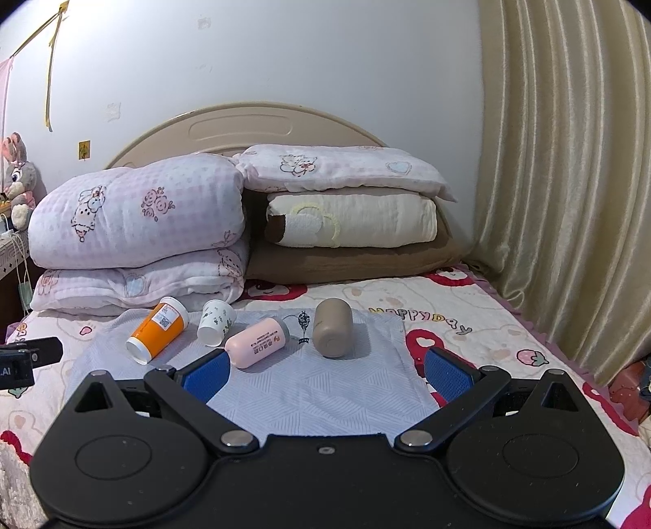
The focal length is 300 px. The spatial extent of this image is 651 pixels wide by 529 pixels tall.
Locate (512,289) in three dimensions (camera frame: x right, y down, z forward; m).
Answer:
(0.816, 0.026, 1.142)

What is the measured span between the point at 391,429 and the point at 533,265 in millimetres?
997

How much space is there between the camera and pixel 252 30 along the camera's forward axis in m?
0.92

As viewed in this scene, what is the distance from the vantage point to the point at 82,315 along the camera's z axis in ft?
2.10

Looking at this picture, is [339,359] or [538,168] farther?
[538,168]

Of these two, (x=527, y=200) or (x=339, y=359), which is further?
(x=527, y=200)

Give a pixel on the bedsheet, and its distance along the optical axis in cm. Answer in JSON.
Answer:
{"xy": [468, 309], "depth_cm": 75.3}

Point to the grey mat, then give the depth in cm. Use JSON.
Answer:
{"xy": [326, 387], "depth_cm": 49.1}

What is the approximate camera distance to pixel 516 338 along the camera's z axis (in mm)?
628

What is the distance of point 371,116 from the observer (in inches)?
45.14

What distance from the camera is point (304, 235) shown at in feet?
2.60

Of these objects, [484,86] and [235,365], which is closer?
[235,365]

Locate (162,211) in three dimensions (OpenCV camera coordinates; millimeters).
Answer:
(-367, -161, 601)

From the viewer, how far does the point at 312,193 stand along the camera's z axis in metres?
0.80

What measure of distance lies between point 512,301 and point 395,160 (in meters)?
0.79

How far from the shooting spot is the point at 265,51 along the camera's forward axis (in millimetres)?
969

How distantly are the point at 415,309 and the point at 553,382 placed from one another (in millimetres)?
710

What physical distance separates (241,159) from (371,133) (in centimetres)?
63.7

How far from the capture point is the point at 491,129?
1.11m
